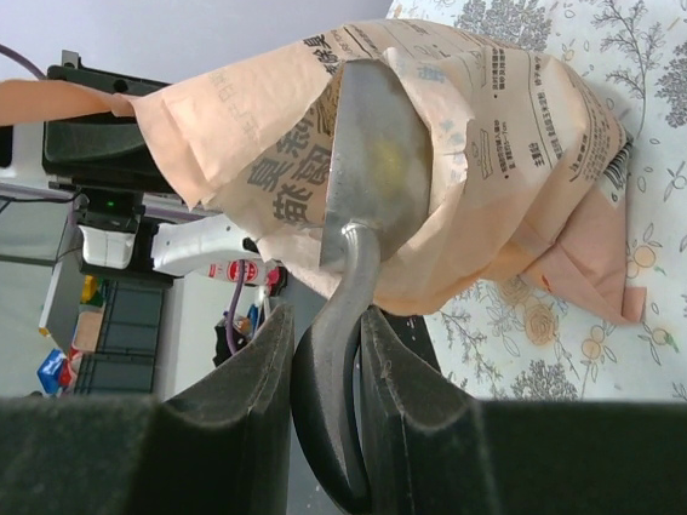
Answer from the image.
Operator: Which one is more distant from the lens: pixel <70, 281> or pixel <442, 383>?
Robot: pixel <70, 281>
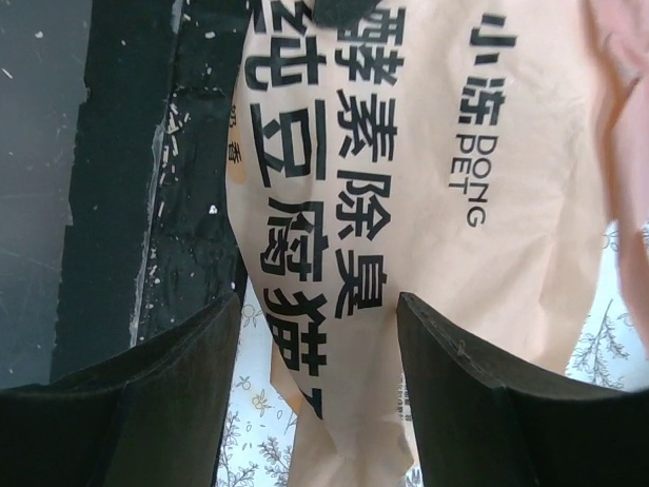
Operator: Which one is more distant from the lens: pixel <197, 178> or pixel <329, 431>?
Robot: pixel <197, 178>
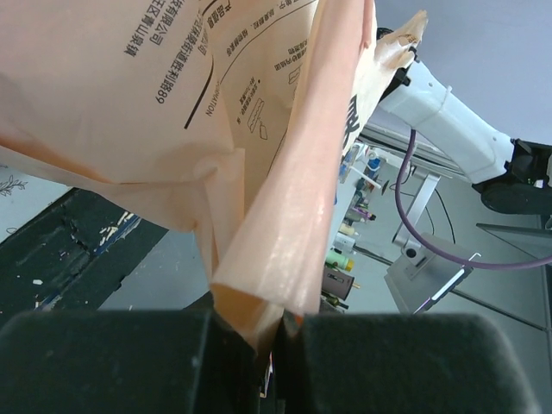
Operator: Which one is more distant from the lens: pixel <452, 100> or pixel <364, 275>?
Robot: pixel <364, 275>
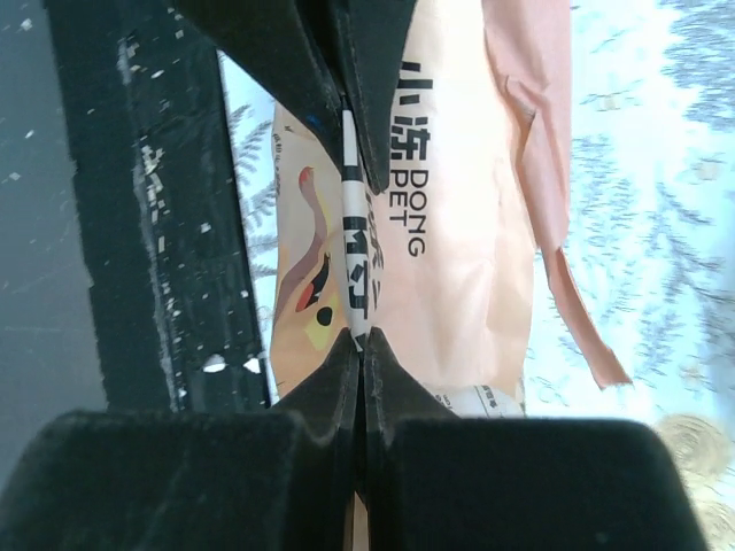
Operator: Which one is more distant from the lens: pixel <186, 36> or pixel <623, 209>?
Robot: pixel <186, 36>
